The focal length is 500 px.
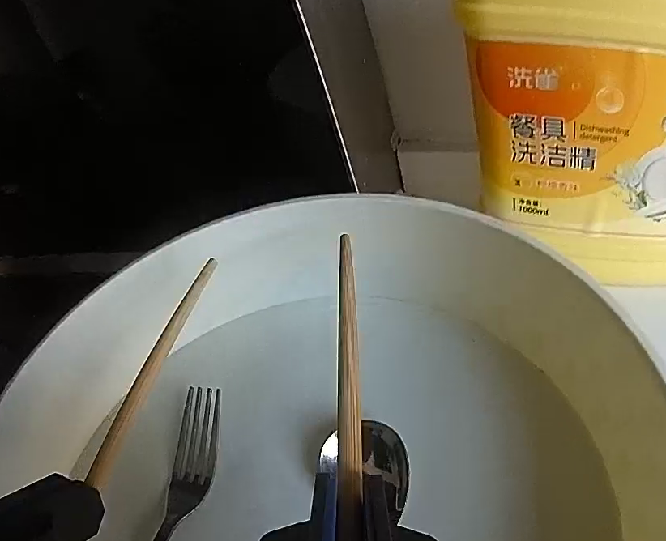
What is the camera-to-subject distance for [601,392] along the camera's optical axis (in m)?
0.157

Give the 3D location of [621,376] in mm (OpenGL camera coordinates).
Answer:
(96, -31, -143)

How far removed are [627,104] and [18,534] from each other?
0.254 metres

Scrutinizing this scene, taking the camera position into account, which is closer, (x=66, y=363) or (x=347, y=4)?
(x=66, y=363)

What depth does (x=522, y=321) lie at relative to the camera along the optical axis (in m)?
0.195

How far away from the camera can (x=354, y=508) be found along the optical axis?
0.351ft

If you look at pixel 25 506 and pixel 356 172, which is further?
pixel 356 172

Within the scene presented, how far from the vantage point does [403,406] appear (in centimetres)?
20.3

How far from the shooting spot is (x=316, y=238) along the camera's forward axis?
23.7 centimetres

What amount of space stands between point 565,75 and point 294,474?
0.646 feet

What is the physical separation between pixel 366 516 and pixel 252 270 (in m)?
0.171

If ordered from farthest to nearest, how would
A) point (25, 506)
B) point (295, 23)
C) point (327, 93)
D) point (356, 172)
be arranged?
point (356, 172)
point (327, 93)
point (295, 23)
point (25, 506)

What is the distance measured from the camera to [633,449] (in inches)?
5.41

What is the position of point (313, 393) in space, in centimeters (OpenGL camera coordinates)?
(-0.9, -5.5, -22.0)

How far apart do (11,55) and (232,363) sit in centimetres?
26.0

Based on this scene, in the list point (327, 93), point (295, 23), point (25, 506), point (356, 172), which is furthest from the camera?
point (356, 172)

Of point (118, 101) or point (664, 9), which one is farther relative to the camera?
point (118, 101)

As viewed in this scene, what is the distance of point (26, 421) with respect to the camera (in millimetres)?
205

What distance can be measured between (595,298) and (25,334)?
432 mm

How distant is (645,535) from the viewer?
0.121 m

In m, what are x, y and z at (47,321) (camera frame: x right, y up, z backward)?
(-0.249, -0.033, -0.385)

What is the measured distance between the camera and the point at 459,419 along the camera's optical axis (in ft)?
0.628

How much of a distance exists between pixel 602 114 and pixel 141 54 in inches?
8.95
